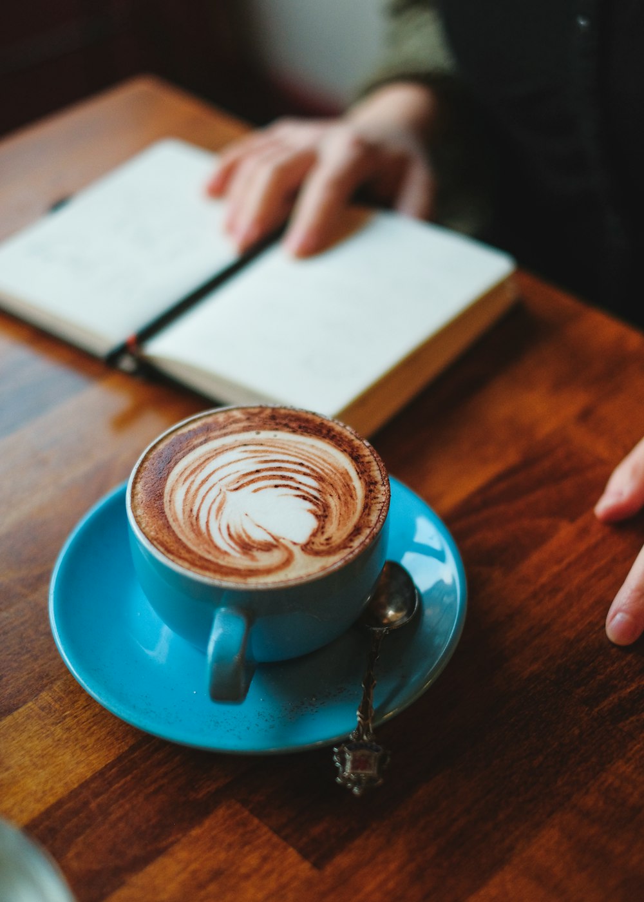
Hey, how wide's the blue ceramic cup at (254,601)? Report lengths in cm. It's about 9.1 centimeters across.
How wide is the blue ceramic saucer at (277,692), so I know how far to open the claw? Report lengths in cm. Maybe 14.9 centimeters.
